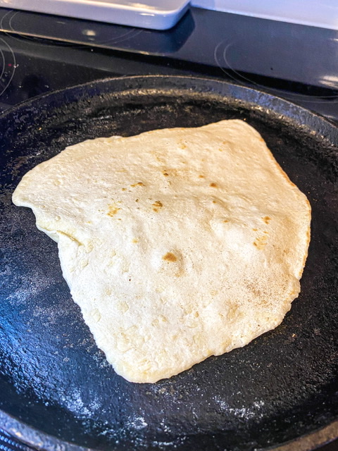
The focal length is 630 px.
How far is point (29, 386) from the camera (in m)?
0.397
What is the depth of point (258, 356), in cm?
41.1
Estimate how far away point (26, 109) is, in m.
0.532
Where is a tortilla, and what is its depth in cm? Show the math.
Pixel: (173, 240)
Edges: (13, 198), (300, 276)
Size in the image = √((300 − 13)² + (276 − 198)²) = 297 px
True size ≈ 21.0 cm
Distance = focal length × true size / size in the image = 630 × 21.0 / 297 = 44.5 cm
